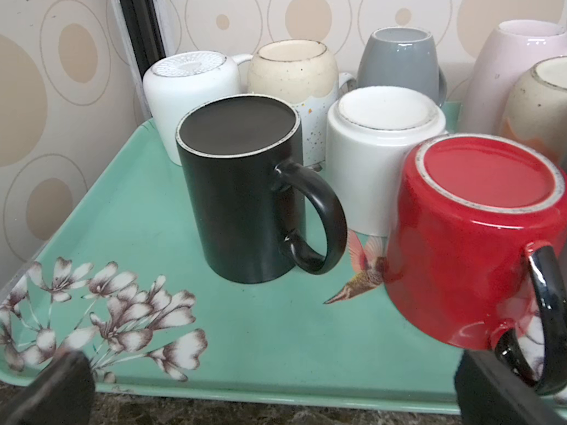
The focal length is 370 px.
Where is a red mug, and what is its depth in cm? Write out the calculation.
Pixel: (487, 201)
Edges: (387, 263), (557, 264)
Span in pixels = sqrt((557 - 387)**2 + (264 - 263)**2) = 170 px
Actual span ~ 8.5 cm
Distance from the camera = focal length * actual span / span in pixels = 370 * 8.5 / 170 = 18.5 cm
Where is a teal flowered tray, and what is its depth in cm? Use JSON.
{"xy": [121, 293], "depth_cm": 25.7}
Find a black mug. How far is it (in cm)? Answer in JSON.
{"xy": [245, 171], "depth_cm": 20.9}
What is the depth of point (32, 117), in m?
0.347
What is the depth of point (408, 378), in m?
0.196
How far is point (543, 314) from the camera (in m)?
0.156
